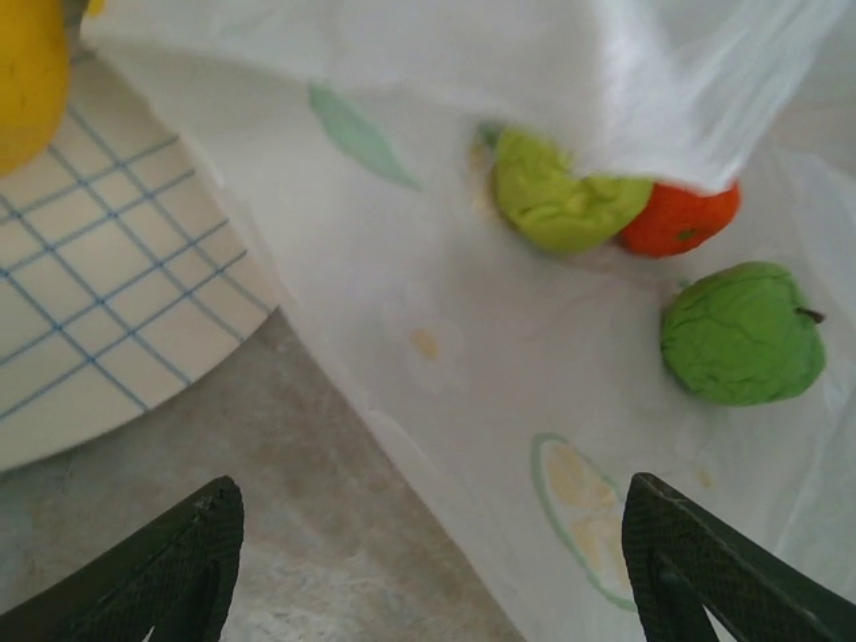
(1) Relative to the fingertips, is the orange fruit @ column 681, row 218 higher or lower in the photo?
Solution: higher
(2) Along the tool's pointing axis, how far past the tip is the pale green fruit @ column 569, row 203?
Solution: approximately 6.0 in
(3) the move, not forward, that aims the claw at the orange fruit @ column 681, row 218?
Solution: 4.7 in to the right, then 0.1 in up
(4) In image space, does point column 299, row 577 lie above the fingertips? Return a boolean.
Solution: false
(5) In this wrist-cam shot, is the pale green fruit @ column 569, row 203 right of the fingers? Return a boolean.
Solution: true
